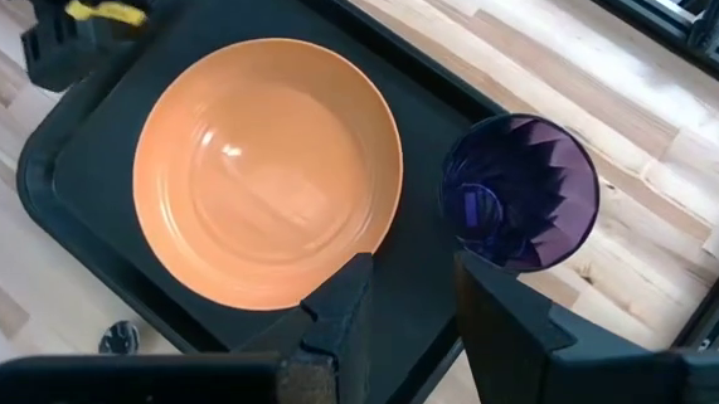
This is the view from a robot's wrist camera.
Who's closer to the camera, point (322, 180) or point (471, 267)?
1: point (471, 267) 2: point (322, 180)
1
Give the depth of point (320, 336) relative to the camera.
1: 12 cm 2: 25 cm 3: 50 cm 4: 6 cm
4
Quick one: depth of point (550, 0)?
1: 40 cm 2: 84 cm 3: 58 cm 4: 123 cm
1
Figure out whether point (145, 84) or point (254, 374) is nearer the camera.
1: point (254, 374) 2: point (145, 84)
1
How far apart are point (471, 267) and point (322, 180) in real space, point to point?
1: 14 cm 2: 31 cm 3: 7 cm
2
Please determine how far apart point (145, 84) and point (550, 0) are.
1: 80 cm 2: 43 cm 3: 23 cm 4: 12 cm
2
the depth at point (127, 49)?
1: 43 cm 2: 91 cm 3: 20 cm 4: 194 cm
1
